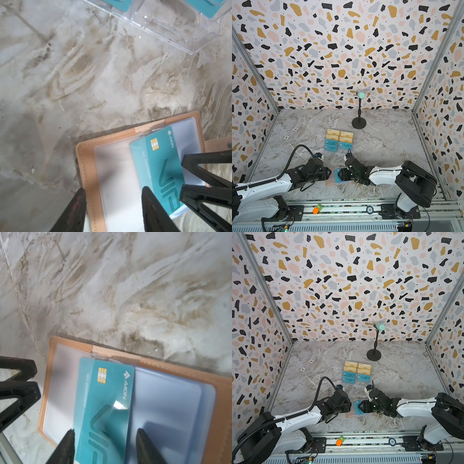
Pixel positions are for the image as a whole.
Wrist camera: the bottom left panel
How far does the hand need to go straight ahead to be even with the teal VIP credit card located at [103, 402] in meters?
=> About 0.02 m, forward only.
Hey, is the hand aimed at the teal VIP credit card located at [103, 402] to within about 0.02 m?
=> Yes.
